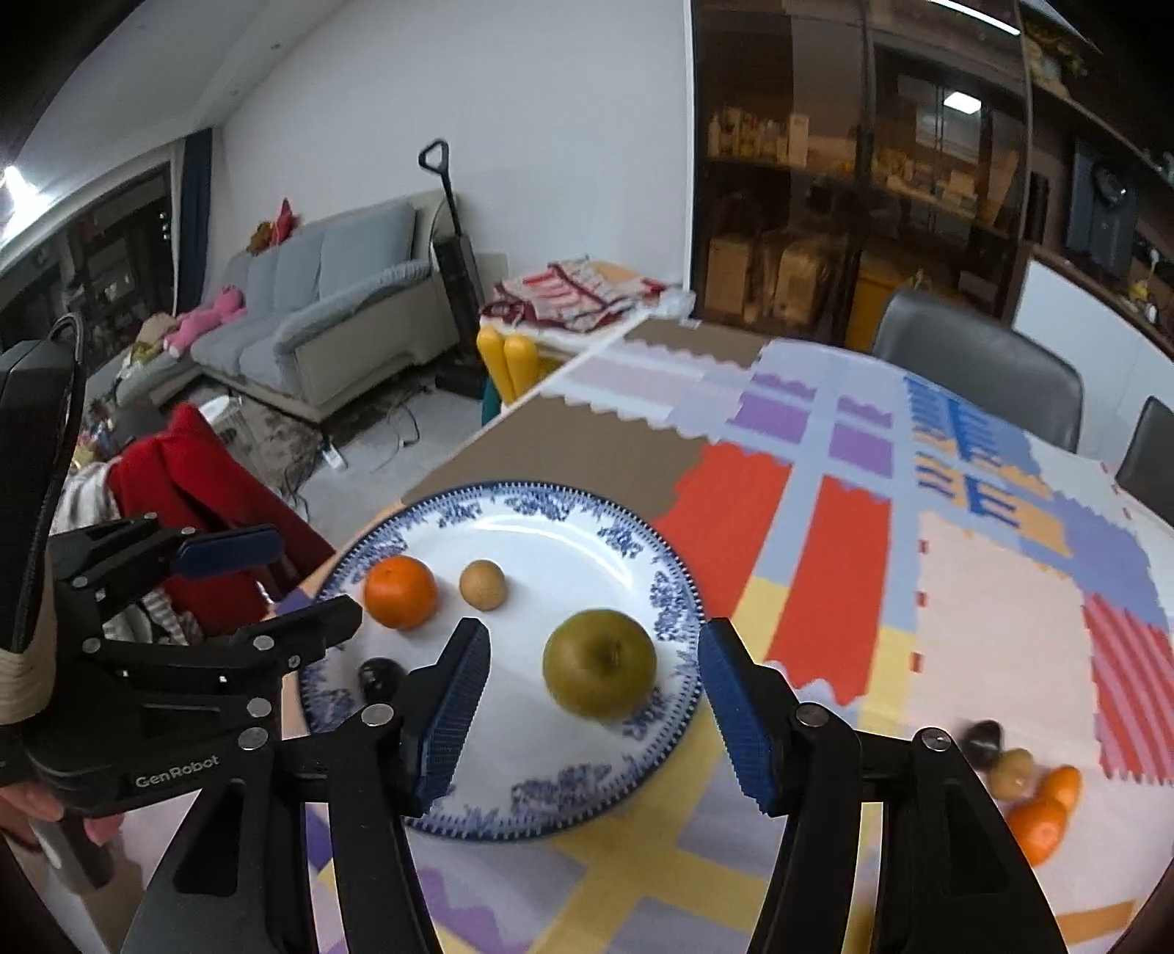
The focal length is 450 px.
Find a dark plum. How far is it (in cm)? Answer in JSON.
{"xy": [380, 676], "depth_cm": 18.0}
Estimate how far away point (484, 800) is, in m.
0.154
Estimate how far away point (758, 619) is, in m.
0.228
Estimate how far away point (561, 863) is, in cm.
14.3
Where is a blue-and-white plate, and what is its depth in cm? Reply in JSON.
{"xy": [558, 778], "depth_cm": 16.3}
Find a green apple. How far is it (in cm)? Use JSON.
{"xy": [600, 663], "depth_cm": 16.8}
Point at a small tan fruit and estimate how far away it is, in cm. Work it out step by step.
Pixel: (483, 584)
Endpoints: (465, 567), (502, 604)
Size in the image = √((502 - 465)² + (604 - 567)²) = 52 px
Physical size ≈ 2.7 cm
Depth = focal length × physical size / size in the image = 450 × 2.7 / 52 = 23.4 cm
